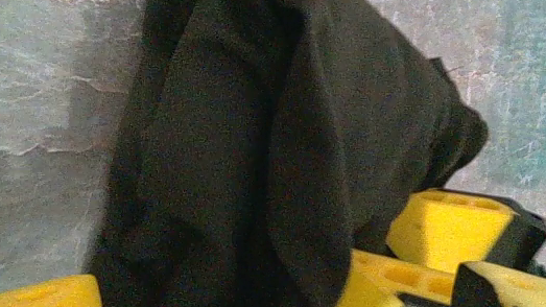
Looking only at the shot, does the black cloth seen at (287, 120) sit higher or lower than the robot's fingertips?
Higher.
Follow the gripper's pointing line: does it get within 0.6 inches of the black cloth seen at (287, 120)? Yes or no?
No.
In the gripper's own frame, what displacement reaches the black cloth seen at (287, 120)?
0.1 inches to the right / 1.3 inches up / 0.6 inches forward.
